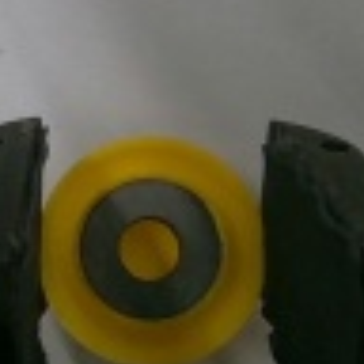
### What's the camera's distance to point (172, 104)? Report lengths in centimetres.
13.3 centimeters.

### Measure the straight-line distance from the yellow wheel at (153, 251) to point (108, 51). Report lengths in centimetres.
5.2 centimeters.

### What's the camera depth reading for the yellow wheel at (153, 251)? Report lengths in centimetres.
9.2 centimeters.

